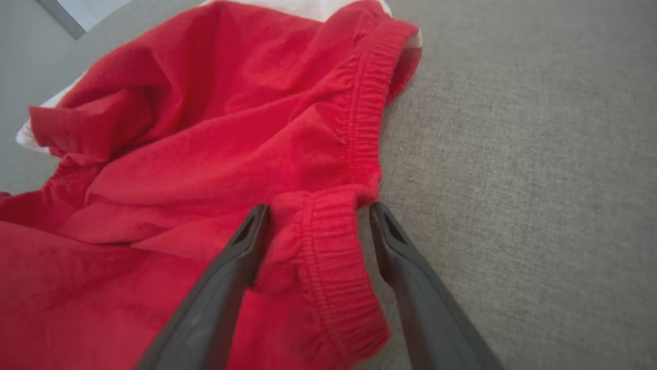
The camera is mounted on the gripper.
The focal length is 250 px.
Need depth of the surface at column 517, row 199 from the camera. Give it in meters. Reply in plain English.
It's about 0.110 m away.

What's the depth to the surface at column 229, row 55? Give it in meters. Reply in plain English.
Roughly 0.154 m.

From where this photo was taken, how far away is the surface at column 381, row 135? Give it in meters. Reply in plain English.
About 0.137 m.

